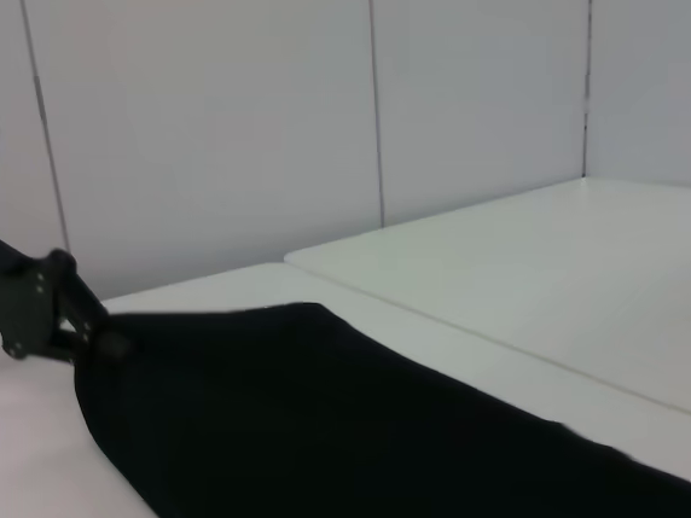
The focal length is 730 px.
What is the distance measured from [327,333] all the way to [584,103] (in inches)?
29.07

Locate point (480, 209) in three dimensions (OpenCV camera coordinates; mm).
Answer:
(192, -71, 1033)

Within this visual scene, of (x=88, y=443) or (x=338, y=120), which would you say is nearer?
(x=88, y=443)

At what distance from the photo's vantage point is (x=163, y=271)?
85.1 centimetres

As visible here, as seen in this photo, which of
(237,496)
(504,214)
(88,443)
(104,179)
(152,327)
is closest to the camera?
(237,496)

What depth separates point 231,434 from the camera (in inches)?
17.58

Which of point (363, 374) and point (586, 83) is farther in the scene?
point (586, 83)

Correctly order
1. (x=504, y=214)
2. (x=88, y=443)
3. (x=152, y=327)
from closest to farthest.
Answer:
(x=88, y=443), (x=152, y=327), (x=504, y=214)

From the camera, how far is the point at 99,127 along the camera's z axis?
78.1cm

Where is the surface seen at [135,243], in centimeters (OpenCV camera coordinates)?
(-23.3, -1.8, 82.7)

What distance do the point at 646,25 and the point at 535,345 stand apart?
68.2cm

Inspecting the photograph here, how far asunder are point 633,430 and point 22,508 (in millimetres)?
352

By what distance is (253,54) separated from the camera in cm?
84.6

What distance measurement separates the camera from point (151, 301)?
2.466 feet

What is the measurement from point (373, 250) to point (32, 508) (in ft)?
1.704

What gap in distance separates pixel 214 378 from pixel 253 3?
1.602 ft

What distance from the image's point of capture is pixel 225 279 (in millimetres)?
802

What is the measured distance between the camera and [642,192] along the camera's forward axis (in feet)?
3.469

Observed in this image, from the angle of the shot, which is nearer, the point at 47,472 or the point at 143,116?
the point at 47,472

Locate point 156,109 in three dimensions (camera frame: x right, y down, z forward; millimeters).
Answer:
(-205, -163, 806)

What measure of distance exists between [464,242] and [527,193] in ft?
0.951

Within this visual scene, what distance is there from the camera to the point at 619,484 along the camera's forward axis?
0.369 metres

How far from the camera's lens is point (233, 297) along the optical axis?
73.8 centimetres
